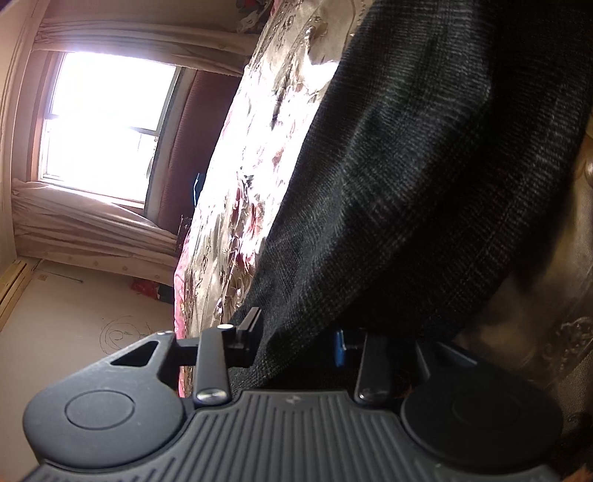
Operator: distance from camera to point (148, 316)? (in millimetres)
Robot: Point (148, 316) sits about 2236 millimetres away.
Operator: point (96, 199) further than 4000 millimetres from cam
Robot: No
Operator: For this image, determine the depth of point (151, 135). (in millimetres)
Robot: It's about 2019 millimetres away.
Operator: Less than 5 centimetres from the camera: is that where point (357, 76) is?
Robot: No
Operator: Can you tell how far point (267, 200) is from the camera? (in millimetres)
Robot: Looks like 312 millimetres.
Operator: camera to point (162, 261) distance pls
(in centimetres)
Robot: The depth is 224.0 centimetres.
